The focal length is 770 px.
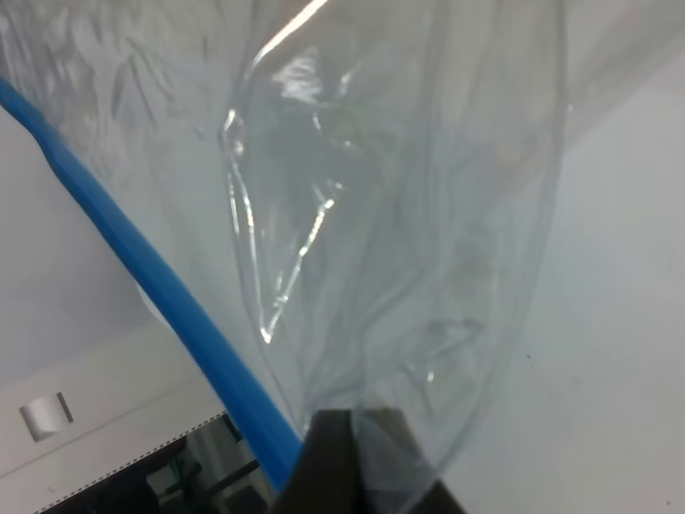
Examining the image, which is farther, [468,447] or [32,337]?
[32,337]

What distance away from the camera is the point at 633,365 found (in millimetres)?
210

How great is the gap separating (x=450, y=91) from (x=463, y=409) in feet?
0.381

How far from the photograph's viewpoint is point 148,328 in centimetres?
101.1

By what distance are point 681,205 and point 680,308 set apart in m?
0.027

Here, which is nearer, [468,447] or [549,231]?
[549,231]

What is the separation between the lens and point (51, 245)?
849 millimetres

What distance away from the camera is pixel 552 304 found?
228 mm

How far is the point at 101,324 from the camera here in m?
0.968

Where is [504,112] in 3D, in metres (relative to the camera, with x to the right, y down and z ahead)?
(0.045, -0.040, 0.218)

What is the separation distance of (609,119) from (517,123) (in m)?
0.033

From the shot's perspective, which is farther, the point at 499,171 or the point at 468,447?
the point at 468,447

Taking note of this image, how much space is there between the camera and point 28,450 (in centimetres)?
102.0

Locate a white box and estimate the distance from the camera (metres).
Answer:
(89, 437), 1.058 metres

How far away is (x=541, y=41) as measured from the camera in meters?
0.196

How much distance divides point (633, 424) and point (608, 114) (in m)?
0.090

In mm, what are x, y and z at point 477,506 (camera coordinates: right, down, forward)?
(55, 101, 314)

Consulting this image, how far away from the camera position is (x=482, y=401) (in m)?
0.275
